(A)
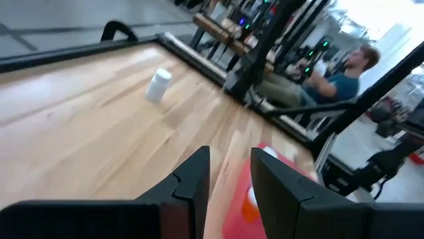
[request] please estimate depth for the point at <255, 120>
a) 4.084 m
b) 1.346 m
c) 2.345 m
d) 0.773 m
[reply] d
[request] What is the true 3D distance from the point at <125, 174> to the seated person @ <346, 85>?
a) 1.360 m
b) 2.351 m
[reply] b
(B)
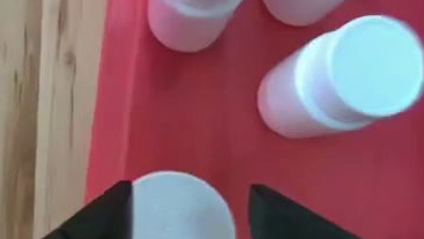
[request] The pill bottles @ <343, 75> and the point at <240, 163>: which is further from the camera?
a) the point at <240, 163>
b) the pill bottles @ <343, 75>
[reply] a
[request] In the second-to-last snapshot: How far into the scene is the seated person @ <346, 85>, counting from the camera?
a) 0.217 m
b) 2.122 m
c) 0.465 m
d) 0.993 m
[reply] b
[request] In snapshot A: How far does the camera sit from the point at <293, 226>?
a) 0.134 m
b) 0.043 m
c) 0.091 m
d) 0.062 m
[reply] d
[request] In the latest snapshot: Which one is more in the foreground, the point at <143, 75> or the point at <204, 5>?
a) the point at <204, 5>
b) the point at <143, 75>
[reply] a
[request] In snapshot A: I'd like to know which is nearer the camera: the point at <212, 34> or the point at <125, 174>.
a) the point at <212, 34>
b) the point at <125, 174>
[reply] b
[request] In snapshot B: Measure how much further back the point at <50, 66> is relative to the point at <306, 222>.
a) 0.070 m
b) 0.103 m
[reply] b
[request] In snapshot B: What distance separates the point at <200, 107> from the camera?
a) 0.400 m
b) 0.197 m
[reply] b
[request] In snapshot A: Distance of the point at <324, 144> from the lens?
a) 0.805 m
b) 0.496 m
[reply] a
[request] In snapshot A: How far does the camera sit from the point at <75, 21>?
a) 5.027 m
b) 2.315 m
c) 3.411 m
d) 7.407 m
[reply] b
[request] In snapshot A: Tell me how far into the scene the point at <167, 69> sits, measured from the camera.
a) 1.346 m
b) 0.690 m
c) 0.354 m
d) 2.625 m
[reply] b
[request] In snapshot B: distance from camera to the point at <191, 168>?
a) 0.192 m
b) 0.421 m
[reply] a
